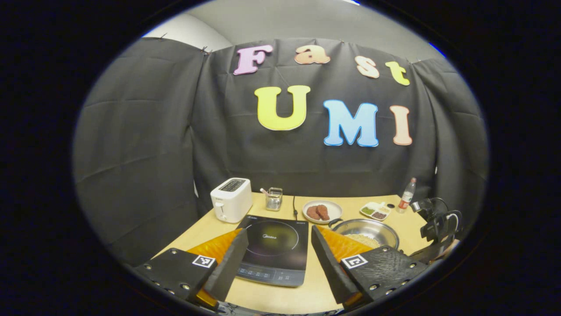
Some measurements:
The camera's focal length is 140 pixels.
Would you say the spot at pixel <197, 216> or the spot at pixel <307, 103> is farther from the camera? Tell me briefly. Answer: The spot at pixel <197, 216>.
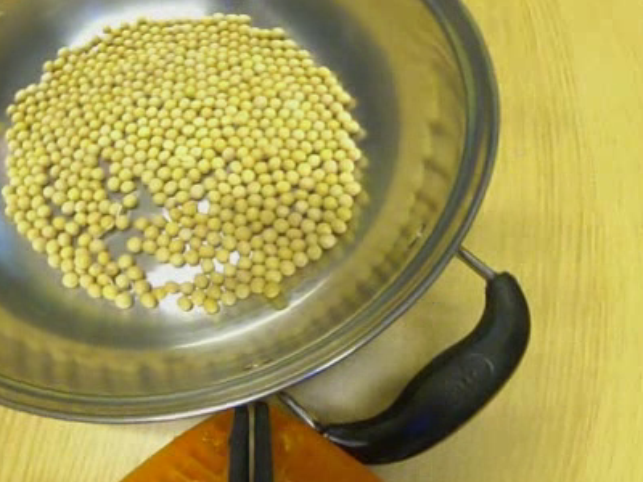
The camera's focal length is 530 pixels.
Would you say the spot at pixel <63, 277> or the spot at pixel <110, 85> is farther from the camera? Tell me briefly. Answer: The spot at pixel <110, 85>.
